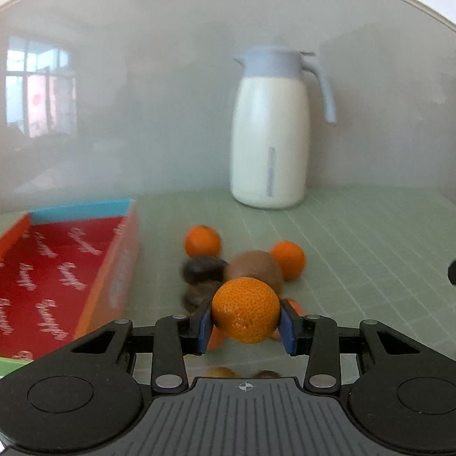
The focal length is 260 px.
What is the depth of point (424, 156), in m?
0.556
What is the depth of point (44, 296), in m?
0.210
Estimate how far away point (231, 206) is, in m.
0.427
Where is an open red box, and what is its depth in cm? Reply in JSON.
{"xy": [46, 277], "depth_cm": 23.7}
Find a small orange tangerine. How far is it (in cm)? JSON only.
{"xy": [245, 309], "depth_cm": 11.5}
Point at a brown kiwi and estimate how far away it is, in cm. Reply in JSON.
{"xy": [253, 268], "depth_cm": 19.9}
